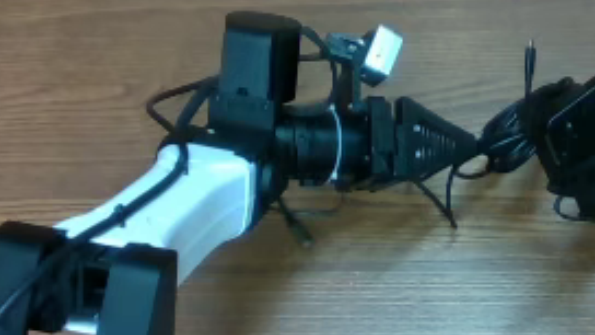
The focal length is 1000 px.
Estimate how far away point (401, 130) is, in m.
0.79
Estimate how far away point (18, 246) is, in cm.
49.4
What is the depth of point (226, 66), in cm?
72.8
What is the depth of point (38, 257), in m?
0.49
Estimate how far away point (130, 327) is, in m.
0.48
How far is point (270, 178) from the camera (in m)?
0.70
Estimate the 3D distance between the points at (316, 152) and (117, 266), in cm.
30.7
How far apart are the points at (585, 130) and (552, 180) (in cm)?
5.6
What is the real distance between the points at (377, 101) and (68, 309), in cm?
32.3
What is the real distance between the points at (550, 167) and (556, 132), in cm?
4.0
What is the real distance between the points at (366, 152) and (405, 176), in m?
0.04
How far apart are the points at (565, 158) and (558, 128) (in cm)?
2.6
